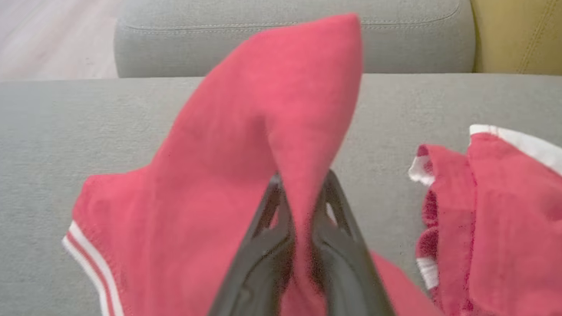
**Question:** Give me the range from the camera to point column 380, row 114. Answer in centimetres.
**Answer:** 34.3 centimeters

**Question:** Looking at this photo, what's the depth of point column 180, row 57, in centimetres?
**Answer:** 57.5 centimeters

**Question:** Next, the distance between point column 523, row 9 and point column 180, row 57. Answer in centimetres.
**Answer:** 46.8 centimeters

